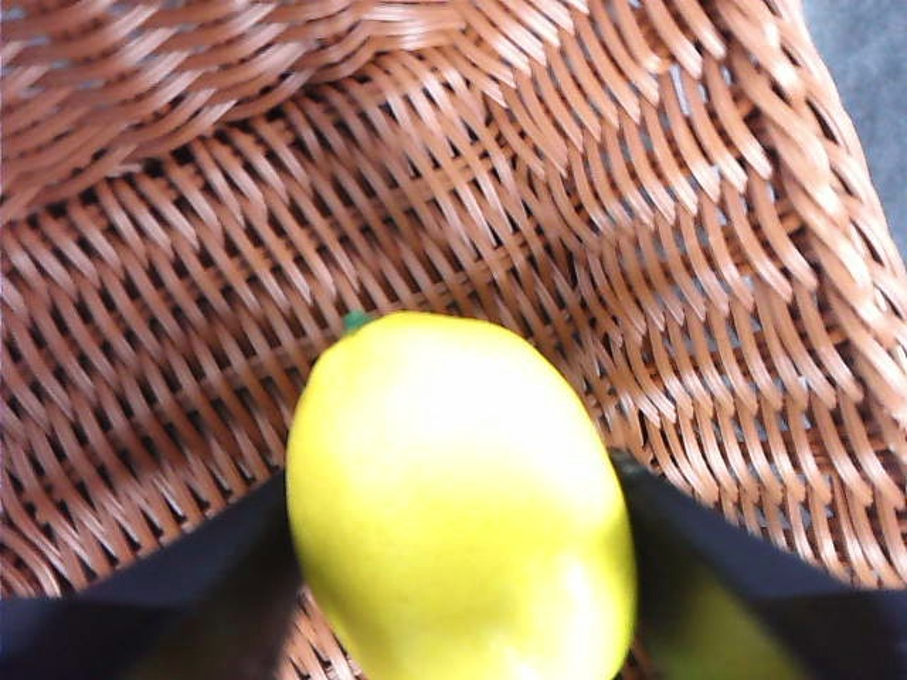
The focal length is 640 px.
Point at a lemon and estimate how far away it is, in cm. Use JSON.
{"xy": [462, 497], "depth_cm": 8.9}
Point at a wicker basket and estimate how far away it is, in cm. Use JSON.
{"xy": [595, 211], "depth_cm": 13.8}
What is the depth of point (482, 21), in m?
0.132
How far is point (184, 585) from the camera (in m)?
0.081
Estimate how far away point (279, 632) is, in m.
0.105
